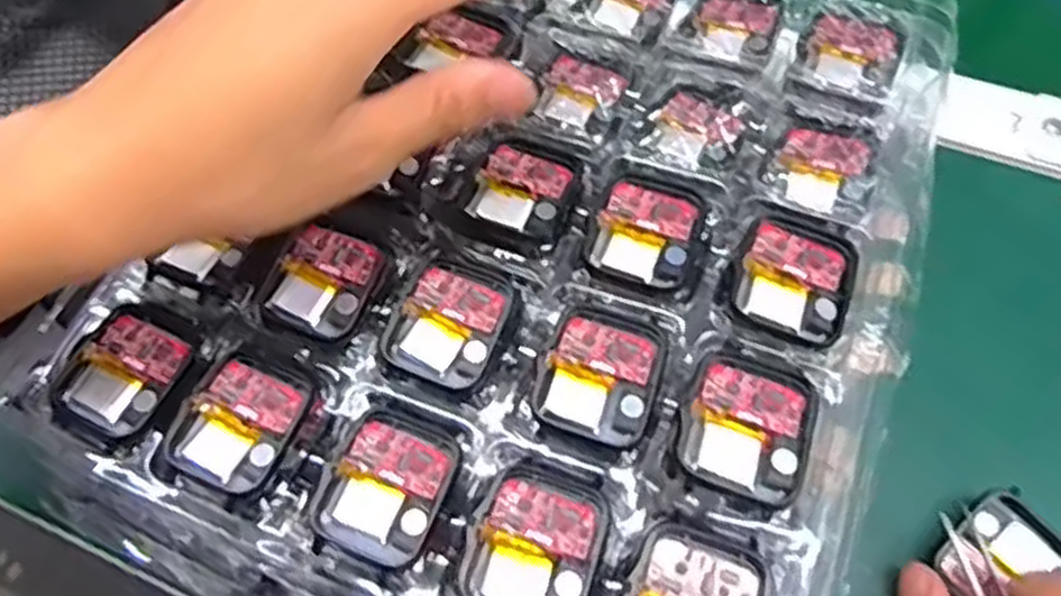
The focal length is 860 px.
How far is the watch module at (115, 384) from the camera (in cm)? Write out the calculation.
Endpoints: (156, 323), (82, 430)
True span ~ 4.4 cm
Span in pixels = sqrt((156 - 82)**2 + (430 - 323)**2) = 130 px
Depth = focal length * true span / span in pixels = 860 * 4.4 / 130 = 29.1 cm
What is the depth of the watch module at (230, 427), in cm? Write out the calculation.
Endpoints: (266, 370), (207, 487)
True span ~ 4.2 cm
Span in pixels = sqrt((266 - 207)**2 + (487 - 370)**2) = 131 px
Depth = focal length * true span / span in pixels = 860 * 4.2 / 131 = 27.6 cm
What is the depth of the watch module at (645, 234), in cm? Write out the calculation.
Endpoints: (596, 220), (697, 249)
True span ~ 3.7 cm
Span in pixels = sqrt((697 - 596)**2 + (249 - 220)**2) = 105 px
Depth = focal length * true span / span in pixels = 860 * 3.7 / 105 = 30.3 cm
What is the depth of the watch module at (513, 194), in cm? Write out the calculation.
Endpoints: (474, 175), (571, 211)
True span ~ 3.8 cm
Span in pixels = sqrt((571 - 474)**2 + (211 - 175)**2) = 103 px
Depth = focal length * true span / span in pixels = 860 * 3.8 / 103 = 31.7 cm
